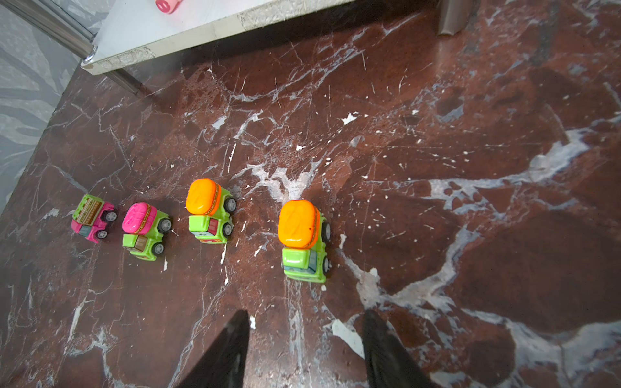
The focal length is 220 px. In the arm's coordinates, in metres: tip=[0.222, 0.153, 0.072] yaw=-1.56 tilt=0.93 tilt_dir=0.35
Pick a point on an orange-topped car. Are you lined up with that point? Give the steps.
Orange-topped car: pixel (302, 225)
Where the gripper would land if it went straight down: (338, 310)
Offset right in the picture ≈ -0.009 m
Offset up in the picture ≈ 0.047 m
Picture right, in the arm's axes = (cos(yaw), sin(yaw)) = (cos(-1.56), sin(-1.56)) = (0.011, -1.000)
Picture up, in the arm's axes = (-sin(yaw), cos(yaw)) = (1.000, 0.011)
Move = offset right · picture right + offset up · picture up = -0.009 · (0.011, -1.000) + 0.047 · (1.000, 0.011) = (0.047, 0.010) m
New position = tip + move = (0.222, 0.153) + (0.047, 0.010) = (0.269, 0.163) m
Distance to move = √(0.047² + 0.010²) = 0.048 m
Lined up (within 0.02 m)? 0.048 ≥ 0.02, so no
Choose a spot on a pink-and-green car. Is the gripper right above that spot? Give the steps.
Pink-and-green car: pixel (147, 222)
Where the gripper would land if it went straight down: (338, 310)
Offset right in the picture ≈ -0.180 m
Offset up in the picture ≈ 0.072 m
Picture right, in the arm's axes = (cos(yaw), sin(yaw)) = (cos(-1.56), sin(-1.56)) = (0.011, -1.000)
Picture up, in the arm's axes = (-sin(yaw), cos(yaw)) = (1.000, 0.011)
Move = offset right · picture right + offset up · picture up = -0.180 · (0.011, -1.000) + 0.072 · (1.000, 0.011) = (0.070, 0.181) m
New position = tip + move = (0.222, 0.153) + (0.070, 0.181) = (0.292, 0.334) m
Distance to move = √(0.070² + 0.181²) = 0.194 m
Lined up (within 0.02 m)? 0.194 ≥ 0.02, so no
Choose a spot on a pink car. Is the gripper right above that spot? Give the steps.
Pink car: pixel (93, 214)
Where the gripper would land if it went straight down: (338, 310)
Offset right in the picture ≈ -0.287 m
Offset up in the picture ≈ 0.094 m
Picture right, in the arm's axes = (cos(yaw), sin(yaw)) = (cos(-1.56), sin(-1.56)) = (0.011, -1.000)
Picture up, in the arm's axes = (-sin(yaw), cos(yaw)) = (1.000, 0.011)
Move = offset right · picture right + offset up · picture up = -0.287 · (0.011, -1.000) + 0.094 · (1.000, 0.011) = (0.091, 0.288) m
New position = tip + move = (0.222, 0.153) + (0.091, 0.288) = (0.313, 0.441) m
Distance to move = √(0.091² + 0.288²) = 0.302 m
Lined up (within 0.02 m)? 0.302 ≥ 0.02, so no
